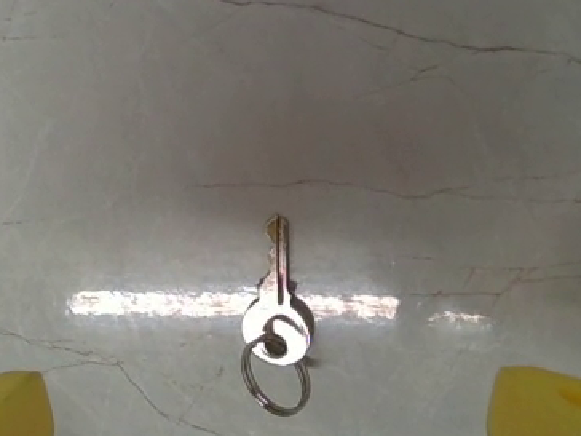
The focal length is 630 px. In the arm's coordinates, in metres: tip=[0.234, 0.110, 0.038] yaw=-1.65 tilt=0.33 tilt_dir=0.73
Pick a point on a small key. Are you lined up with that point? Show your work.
Small key: pixel (276, 313)
Spot straight below the gripper: (303, 314)
Gap right in the picture ≈ -0.005 m
Gap up in the picture ≈ 0.000 m
Picture right, in the arm's axes = (cos(yaw), sin(yaw)) = (cos(-1.65), sin(-1.65)) = (-0.079, -0.997)
Picture up, in the arm's axes = (-sin(yaw), cos(yaw)) = (0.997, -0.079)
Move = gap right × picture right + gap up × picture up = -0.005 × (-0.079, -0.997) + 0.000 × (0.997, -0.079) = (0.000, 0.005) m
New position = tip + move = (0.234, 0.110) + (0.000, 0.005) = (0.234, 0.115) m
Length of the move = √(0.000² + 0.005²) = 0.005 m
Lined up (within 0.02 m)? 0.005 < 0.02, so yes
